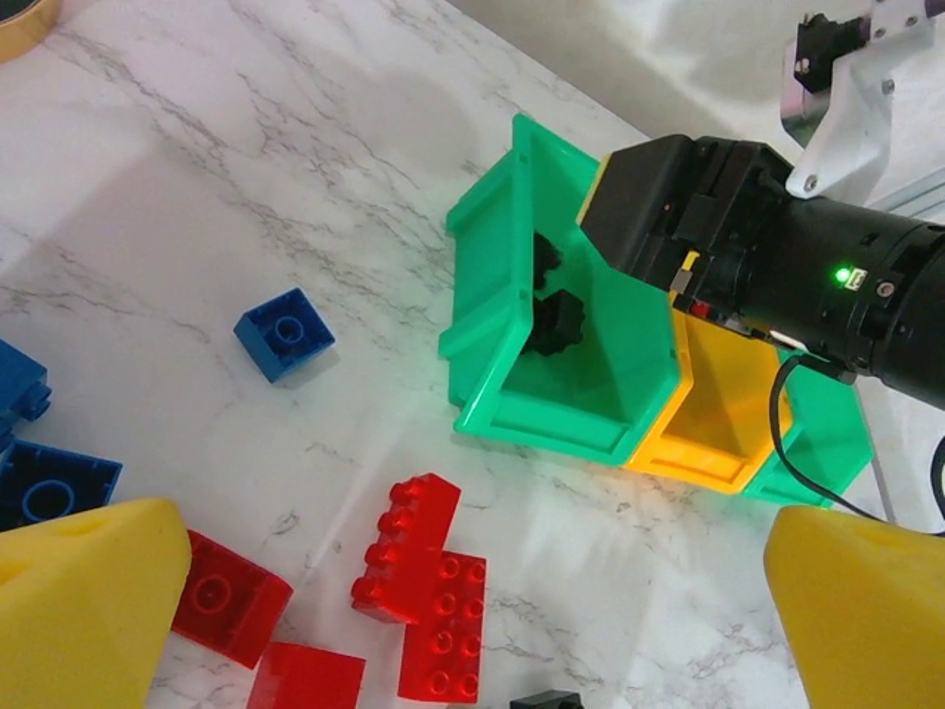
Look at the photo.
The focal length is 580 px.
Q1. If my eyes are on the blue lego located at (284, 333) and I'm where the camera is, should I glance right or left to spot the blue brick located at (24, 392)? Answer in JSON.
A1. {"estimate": "left"}

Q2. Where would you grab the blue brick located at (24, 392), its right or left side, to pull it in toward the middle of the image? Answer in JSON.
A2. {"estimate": "right"}

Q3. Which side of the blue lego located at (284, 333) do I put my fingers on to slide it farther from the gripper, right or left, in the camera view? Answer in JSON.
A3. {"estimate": "right"}

